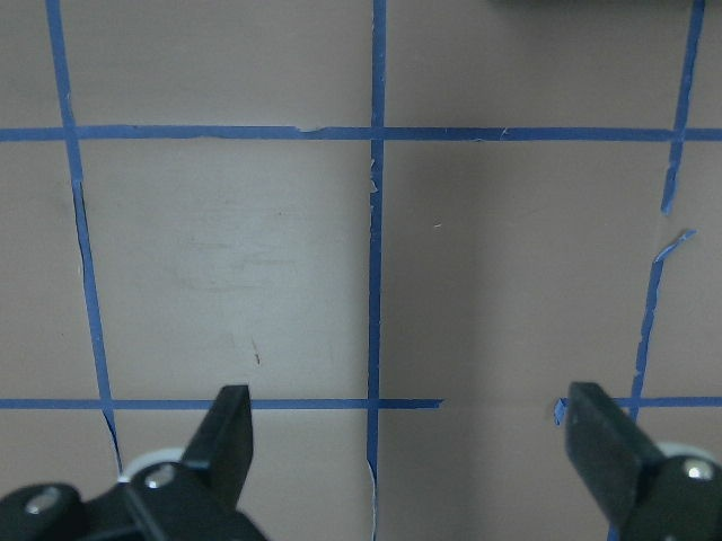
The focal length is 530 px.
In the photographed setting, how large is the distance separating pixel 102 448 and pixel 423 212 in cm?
36.3

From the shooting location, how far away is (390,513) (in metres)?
0.508

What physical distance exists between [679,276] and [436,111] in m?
0.251

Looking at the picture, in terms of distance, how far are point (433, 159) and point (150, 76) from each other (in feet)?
0.740

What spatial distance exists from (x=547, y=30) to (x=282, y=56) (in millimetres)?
200

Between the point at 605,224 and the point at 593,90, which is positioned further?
the point at 605,224

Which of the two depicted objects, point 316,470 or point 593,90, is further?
point 316,470

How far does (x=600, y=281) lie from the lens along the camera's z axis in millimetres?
447

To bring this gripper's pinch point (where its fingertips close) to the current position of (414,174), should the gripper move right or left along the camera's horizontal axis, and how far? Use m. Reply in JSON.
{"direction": "right", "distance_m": 0.024}

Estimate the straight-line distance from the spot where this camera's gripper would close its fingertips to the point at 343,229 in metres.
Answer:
0.284

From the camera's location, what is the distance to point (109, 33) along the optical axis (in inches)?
15.38

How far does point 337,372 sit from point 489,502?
0.199 meters

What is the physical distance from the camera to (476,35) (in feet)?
1.295

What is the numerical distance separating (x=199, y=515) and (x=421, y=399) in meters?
0.406

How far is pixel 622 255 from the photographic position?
1.447ft

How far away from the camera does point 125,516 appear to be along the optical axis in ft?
0.302

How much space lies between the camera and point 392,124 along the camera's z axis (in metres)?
0.411

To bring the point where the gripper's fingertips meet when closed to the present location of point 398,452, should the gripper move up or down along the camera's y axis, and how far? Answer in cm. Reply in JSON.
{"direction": "down", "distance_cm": 13.2}

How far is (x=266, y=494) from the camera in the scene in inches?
19.70

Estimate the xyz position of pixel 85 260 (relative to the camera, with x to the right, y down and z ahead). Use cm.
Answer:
(-23.6, -0.6, 43.6)

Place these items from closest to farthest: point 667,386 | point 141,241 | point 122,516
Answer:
point 122,516 → point 141,241 → point 667,386

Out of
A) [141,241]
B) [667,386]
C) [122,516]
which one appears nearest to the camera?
[122,516]

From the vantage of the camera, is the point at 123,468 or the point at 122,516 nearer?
the point at 122,516

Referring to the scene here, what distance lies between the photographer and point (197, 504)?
89mm

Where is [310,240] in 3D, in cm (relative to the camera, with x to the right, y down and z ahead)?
(-4.9, -2.3, 43.4)

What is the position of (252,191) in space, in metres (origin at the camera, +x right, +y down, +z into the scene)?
(-0.095, -0.062, 0.423)

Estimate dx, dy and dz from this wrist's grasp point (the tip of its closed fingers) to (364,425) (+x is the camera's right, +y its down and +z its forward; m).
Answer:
(-0.016, 0.105, 0.323)
